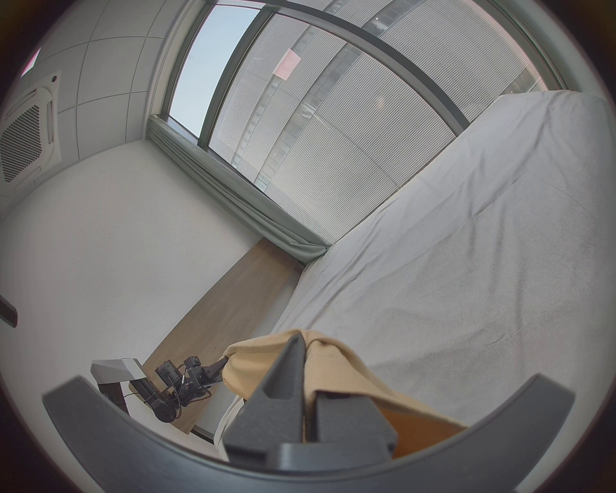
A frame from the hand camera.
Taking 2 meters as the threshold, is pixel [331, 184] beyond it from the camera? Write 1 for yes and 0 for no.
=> 0
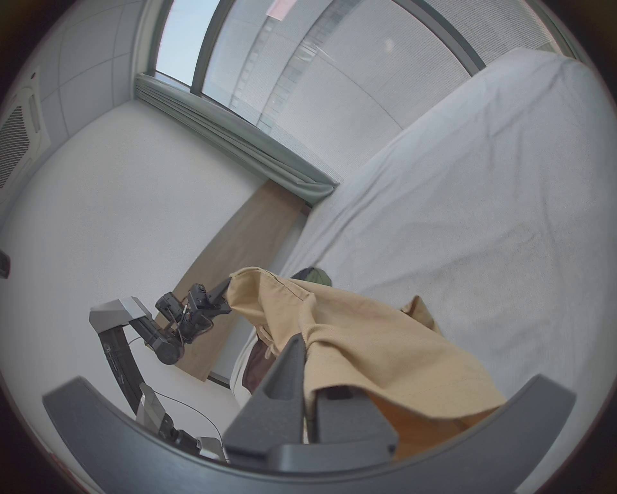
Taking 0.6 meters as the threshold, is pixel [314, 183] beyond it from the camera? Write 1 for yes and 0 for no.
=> 1
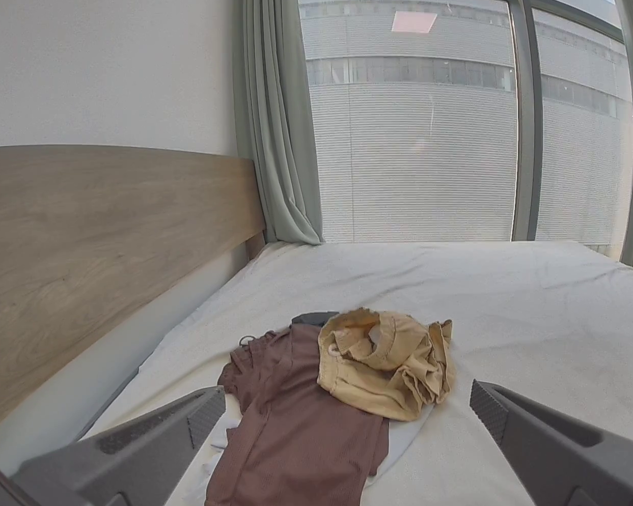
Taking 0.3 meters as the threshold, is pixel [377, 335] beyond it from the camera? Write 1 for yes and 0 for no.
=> 1
